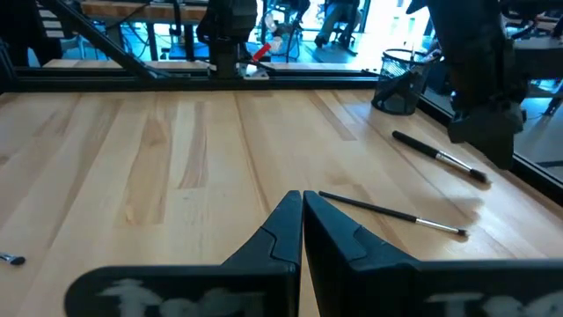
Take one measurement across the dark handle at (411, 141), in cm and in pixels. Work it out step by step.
Actual size ~ 6.9 cm
Edges: (392, 132), (436, 154)
Size in pixels = sqrt((436 - 392)**2 + (154 - 132)**2) = 49 px
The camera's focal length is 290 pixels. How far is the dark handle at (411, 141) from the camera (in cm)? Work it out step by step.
Distance from the camera = focal length * actual size / size in pixels = 290 * 6.9 / 49 = 40.8 cm
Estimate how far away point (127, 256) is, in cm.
23.3
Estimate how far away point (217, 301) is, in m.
0.034
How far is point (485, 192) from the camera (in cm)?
34.8
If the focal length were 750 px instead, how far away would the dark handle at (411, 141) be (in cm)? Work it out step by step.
Distance from the camera = focal length * actual size / size in pixels = 750 * 6.9 / 49 = 105.6 cm
